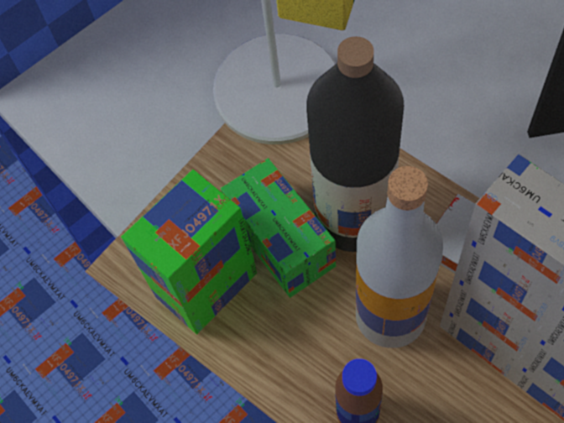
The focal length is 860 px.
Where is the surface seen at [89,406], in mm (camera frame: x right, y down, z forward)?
(-351, 355, 1587)

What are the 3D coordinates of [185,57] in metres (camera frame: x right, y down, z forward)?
(-0.121, -0.195, 1.097)

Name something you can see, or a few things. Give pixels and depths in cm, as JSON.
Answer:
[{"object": "box", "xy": [193, 250], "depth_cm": 79.6}, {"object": "bottle", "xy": [358, 393], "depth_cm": 75.5}]

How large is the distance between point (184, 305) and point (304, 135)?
27.6cm

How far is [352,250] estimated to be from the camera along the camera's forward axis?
95.9 centimetres

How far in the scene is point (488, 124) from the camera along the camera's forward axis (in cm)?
102.4

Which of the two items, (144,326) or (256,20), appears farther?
(144,326)

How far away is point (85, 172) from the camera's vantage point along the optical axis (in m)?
1.033

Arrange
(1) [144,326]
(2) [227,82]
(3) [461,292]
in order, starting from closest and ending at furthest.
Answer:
(3) [461,292] → (2) [227,82] → (1) [144,326]

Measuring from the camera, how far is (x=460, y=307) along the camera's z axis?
2.739 ft

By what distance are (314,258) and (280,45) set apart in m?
0.314

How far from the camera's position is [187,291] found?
0.839 metres

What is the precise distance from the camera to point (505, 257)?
0.686m

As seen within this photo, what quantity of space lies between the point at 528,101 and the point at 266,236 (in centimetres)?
37.6

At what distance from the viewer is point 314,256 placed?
891 mm

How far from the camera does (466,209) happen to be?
3.098 ft

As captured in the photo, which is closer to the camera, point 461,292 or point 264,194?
point 461,292

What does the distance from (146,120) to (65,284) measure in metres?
0.733
